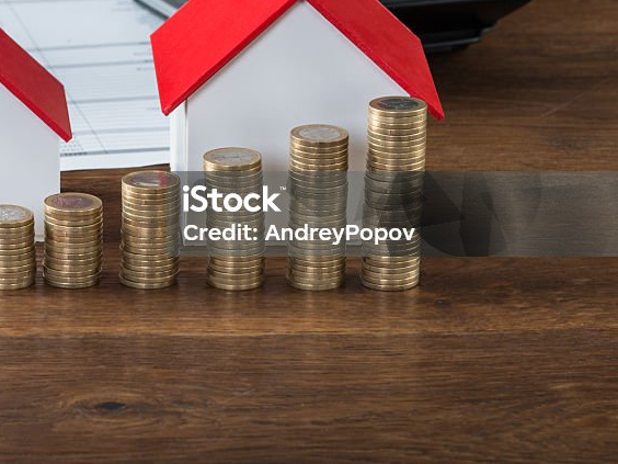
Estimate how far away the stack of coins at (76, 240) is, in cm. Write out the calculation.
Opposite edges: (73, 192), (73, 289)
Real span ≈ 3.9 cm
Apparent span = 289 − 192 = 97 px
Focal length ≈ 3300 px
Depth = focal length × real span / apparent span = 3300 × 3.9 / 97 = 132.7 cm
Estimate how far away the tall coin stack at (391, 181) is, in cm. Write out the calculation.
Opposite edges: (399, 96), (389, 291)
Real span ≈ 7.9 cm
Apparent span = √((399 − 389)² + (291 − 96)²) = 195 px
Depth = focal length × real span / apparent span = 3300 × 7.9 / 195 = 133.7 cm
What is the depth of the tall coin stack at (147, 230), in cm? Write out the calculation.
Opposite edges: (150, 169), (150, 290)
Real span ≈ 4.9 cm
Apparent span = 290 − 169 = 121 px
Depth = focal length × real span / apparent span = 3300 × 4.9 / 121 = 133.6 cm
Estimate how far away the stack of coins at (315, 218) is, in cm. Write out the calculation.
Opposite edges: (319, 124), (315, 291)
Real span ≈ 6.7 cm
Apparent span = √((319 − 315)² + (291 − 124)²) = 167 px
Depth = focal length × real span / apparent span = 3300 × 6.7 / 167 = 132.4 cm
